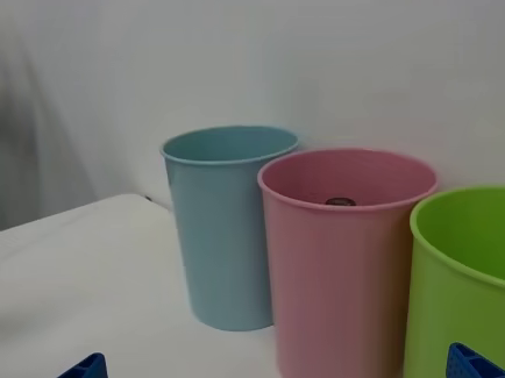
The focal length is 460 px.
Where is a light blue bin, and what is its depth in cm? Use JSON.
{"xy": [227, 229], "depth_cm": 50.2}
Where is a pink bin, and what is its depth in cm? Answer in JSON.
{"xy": [345, 287], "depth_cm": 38.9}
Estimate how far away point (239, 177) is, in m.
0.474
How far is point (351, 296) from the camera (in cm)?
39.2
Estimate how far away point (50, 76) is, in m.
1.149
